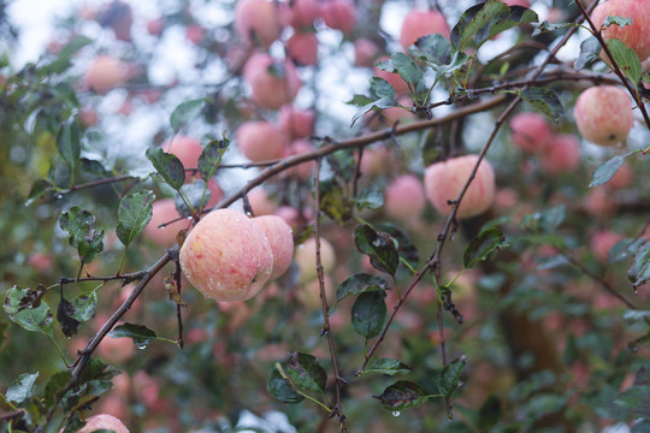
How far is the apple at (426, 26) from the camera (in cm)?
115.7
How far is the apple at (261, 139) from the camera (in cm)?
144.4
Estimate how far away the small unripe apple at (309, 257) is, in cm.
106.9
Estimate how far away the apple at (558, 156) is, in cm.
174.3
